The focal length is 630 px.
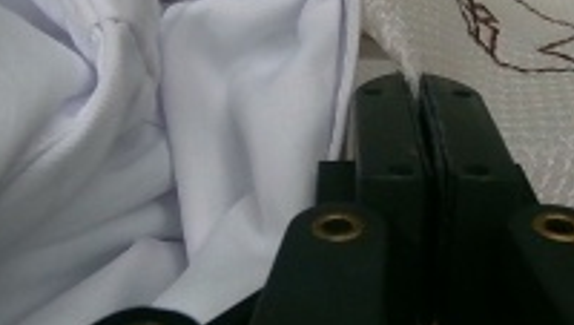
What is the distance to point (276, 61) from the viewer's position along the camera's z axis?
0.135 m

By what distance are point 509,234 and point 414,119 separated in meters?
0.028

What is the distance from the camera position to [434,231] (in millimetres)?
83

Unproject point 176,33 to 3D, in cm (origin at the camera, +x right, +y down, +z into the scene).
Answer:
(-2.6, -3.1, 14.9)

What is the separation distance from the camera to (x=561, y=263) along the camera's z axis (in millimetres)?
63

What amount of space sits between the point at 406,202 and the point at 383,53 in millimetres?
59

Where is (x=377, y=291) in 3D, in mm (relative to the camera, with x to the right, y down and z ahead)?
(9, 13, 62)

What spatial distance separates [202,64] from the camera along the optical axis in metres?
0.143

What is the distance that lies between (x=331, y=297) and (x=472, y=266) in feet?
0.081

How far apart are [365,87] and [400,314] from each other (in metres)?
0.041

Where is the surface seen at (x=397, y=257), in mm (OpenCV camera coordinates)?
(14, 12, 79)

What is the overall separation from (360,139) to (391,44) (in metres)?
0.046

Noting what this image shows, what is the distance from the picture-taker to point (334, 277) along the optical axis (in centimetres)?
6.4

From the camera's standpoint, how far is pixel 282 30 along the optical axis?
5.39 inches

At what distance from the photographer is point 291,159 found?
110mm

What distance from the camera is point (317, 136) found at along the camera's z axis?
0.113m

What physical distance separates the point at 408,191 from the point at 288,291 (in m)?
0.022

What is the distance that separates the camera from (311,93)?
0.118 metres
